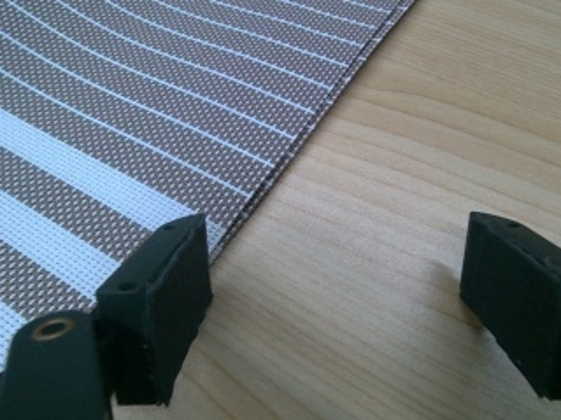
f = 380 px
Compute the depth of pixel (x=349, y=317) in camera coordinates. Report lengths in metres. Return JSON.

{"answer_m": 0.111}

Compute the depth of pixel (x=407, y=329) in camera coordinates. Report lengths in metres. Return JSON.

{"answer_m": 0.108}

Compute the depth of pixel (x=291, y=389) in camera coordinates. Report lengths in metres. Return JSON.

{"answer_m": 0.103}

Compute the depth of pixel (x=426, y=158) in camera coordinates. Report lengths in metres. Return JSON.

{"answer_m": 0.137}

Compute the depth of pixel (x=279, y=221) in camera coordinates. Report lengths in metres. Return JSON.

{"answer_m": 0.128}

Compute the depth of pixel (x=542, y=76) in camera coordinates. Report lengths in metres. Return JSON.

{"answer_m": 0.155}

